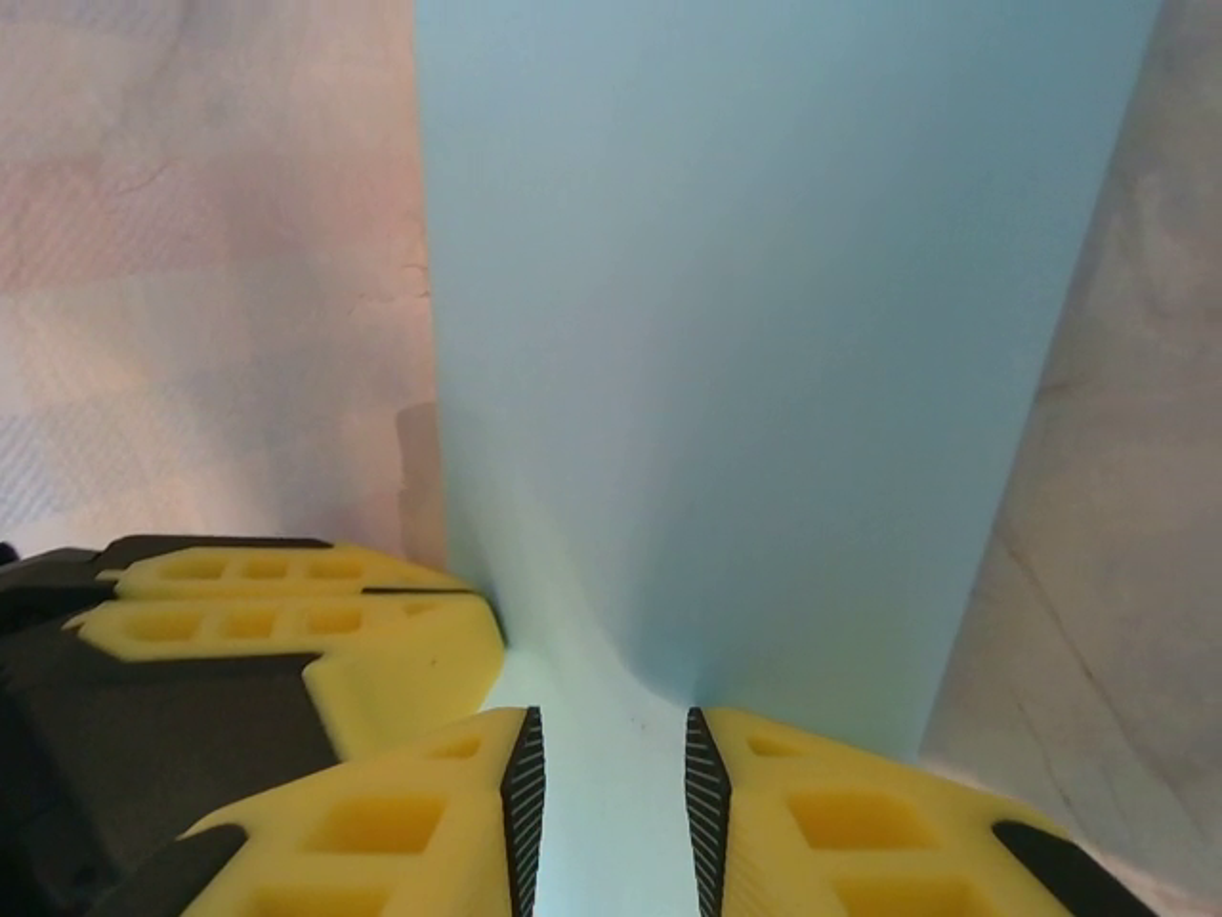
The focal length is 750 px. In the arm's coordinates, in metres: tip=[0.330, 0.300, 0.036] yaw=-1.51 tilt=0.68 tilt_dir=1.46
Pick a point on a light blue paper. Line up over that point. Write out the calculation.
Light blue paper: at (753, 247)
Going straight down, the gripper lands at: (710, 657)
Gap right in the picture ≈ 0.005 m
Gap up in the picture ≈ 0.058 m
Picture right, in the arm's axes = (cos(yaw), sin(yaw)) = (cos(-1.51), sin(-1.51)) = (0.061, -0.998)
Picture up, in the arm's axes = (-sin(yaw), cos(yaw)) = (0.998, 0.061)
Move = gap right · picture right + gap up · picture up = 0.005 · (0.061, -0.998) + 0.058 · (0.998, 0.061) = (0.058, -0.001) m
Goal = tip + move = (0.330, 0.300) + (0.058, -0.001) = (0.388, 0.299) m
Distance to move = √(0.058² + (-0.001)²) = 0.058 m
Lined up to begin with (within 0.02 m)? 0.058 ≥ 0.02, so no
